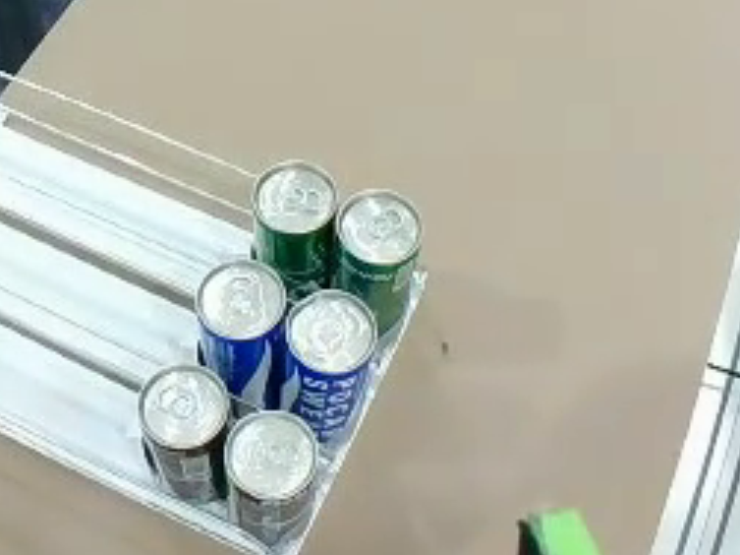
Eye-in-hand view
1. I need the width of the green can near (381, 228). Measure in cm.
It's about 4.5 centimeters across.
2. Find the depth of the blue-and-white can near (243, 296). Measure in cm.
60.3 centimeters.
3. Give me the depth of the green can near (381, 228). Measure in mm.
624 millimeters.
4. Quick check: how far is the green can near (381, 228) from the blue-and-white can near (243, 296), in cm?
Around 9.3 centimeters, point to point.
